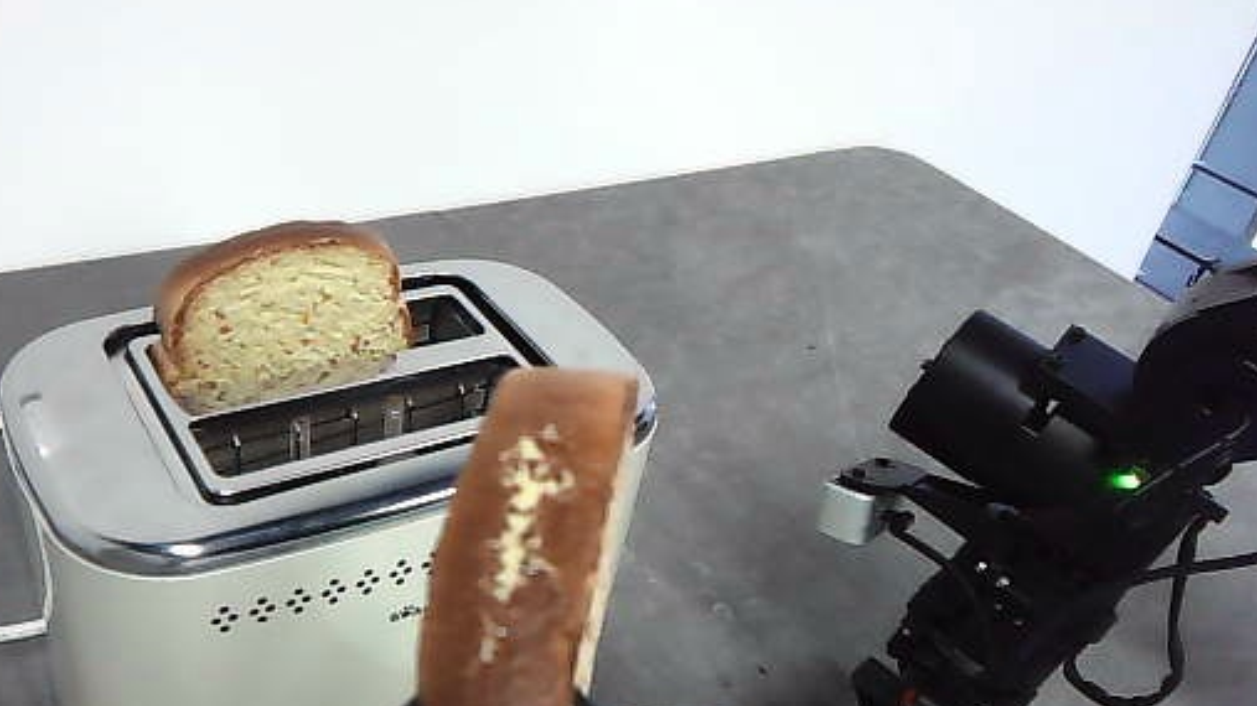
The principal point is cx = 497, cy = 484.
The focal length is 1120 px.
Input: Could you estimate the x, y, z coordinates of the bread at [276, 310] relative to the camera? I'd like them in millimeters, and the axes are x right, y up, z backward.
Output: (-88, 69, -450)
Input: Provide the 3D position vector of the toaster in the camera's frame, axes x right, y up, z backward, in millimeters.
Output: (-88, -25, -378)
